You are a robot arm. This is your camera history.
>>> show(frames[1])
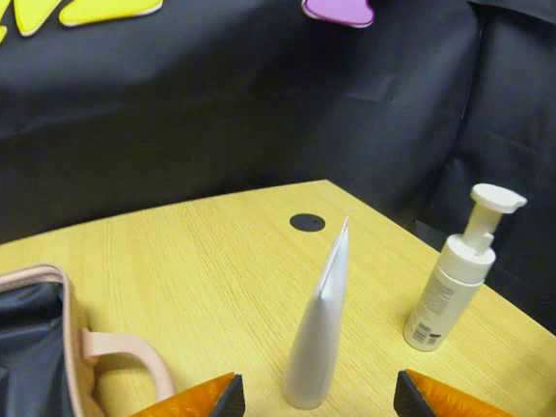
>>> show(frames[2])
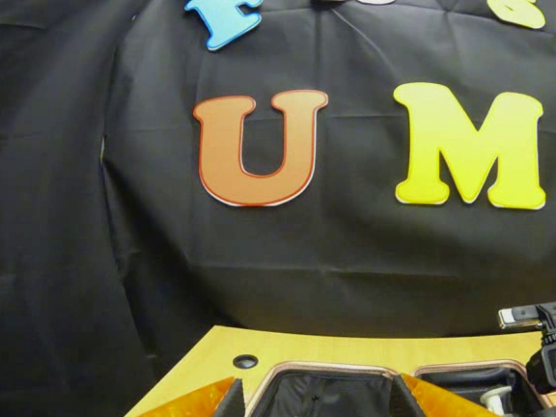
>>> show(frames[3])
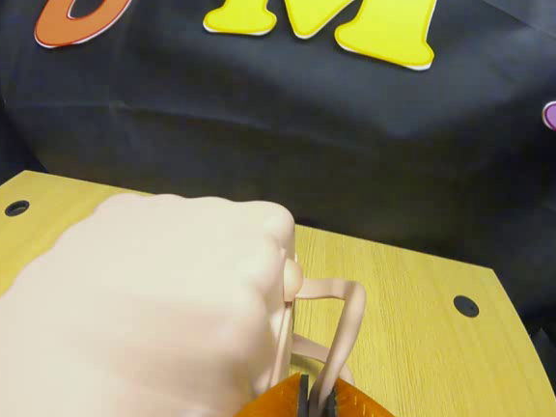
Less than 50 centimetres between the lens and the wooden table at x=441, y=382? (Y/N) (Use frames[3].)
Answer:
Y
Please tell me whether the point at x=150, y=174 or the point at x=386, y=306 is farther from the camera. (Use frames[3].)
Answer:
the point at x=150, y=174
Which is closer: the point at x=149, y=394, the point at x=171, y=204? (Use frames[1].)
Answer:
the point at x=149, y=394
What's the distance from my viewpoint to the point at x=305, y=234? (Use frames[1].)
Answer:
about 41.0 centimetres
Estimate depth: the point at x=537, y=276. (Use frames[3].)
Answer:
about 49.4 centimetres
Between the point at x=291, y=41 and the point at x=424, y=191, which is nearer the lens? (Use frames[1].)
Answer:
the point at x=291, y=41
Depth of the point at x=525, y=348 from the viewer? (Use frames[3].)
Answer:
about 33.1 centimetres
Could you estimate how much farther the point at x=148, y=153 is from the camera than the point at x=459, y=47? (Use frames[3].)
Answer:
about 17.5 centimetres
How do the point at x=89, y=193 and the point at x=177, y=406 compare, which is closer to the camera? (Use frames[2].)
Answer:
the point at x=177, y=406
